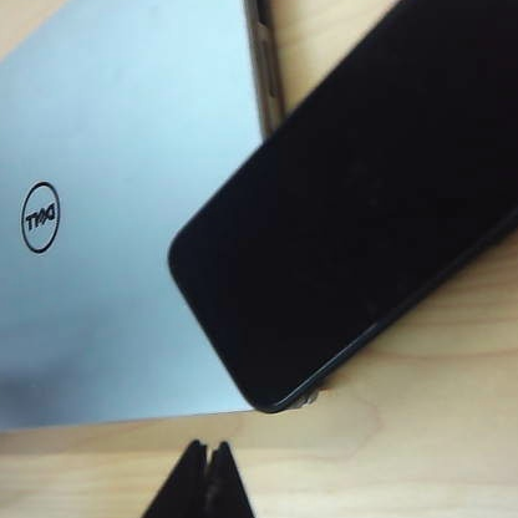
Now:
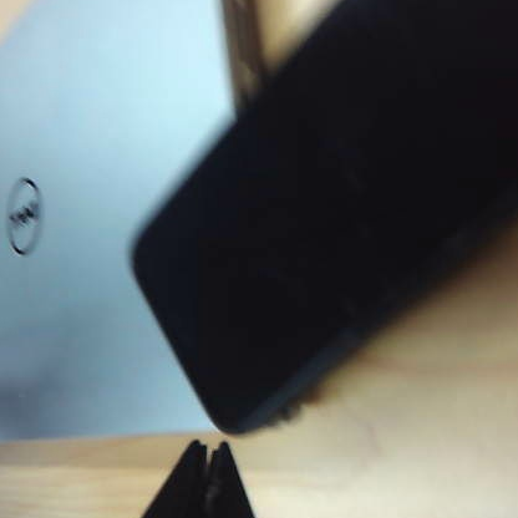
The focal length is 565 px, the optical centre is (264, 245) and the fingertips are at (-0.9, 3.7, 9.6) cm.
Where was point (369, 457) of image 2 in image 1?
[372, 433]
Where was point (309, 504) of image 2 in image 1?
[319, 475]
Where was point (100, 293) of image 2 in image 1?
[122, 290]
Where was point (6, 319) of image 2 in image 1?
[15, 314]
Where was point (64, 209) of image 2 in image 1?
[83, 213]
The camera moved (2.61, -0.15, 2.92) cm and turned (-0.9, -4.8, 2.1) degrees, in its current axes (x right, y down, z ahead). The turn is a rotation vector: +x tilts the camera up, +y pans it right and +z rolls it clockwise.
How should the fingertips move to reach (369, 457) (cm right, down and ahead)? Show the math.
In image 1: (372, 433)
Lens distortion: small
Corrected for the turn = (372, 433) rotated by (0.9, 4.8, -2.1) degrees = (428, 422)
Disparity in x = 428 - 369 = 59 px
Pixels from centre = 428 - 264 = 164 px
Depth = (focal length * move right - pixels from centre * move ahead) / disparity = (565 * 2.61 - 164 * 2.92) / 59 = (1474.65 - 478.88) / 59 = 995.77 / 59 = 16.9 cm
Right of the camera = (x - centre x) * depth / focal length = (369 - 264) * 16.9 / 565 = 3.1 cm
Down from the camera = (y - centre y) * depth / focal length = (457 - 245) * 16.9 / 565 = 6.3 cm
Offset = (right, down, depth) - fingertips = (3.1, 6.3, 16.9) - (-0.9, 3.7, 9.6) = (4.0, 2.6, 7.3) cm
Would the fingertips close on that exact spot? no
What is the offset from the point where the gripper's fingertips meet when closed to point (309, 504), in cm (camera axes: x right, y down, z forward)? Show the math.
In image 1: (319, 475)
Lens distortion: small
Corrected for the turn = (319, 475) rotated by (0.9, 4.8, -2.1) degrees = (375, 464)
Disparity in x = 375 - 309 = 66 px
Pixels from centre = 375 - 264 = 111 px
Depth = (focal length * move right - pixels from centre * move ahead) / disparity = (565 * 2.61 - 111 * 2.92) / 66 = (1474.65 - 324.12) / 66 = 1150.53 / 66 = 17.4 cm
Right of the camera = (x - centre x) * depth / focal length = (309 - 264) * 17.4 / 565 = 1.4 cm
Down from the camera = (y - centre y) * depth / focal length = (504 - 245) * 17.4 / 565 = 8.0 cm
Offset = (right, down, depth) - fingertips = (1.4, 8.0, 17.4) - (-0.9, 3.7, 9.6) = (2.3, 4.3, 7.8) cm
Would the fingertips close on that exact spot? no
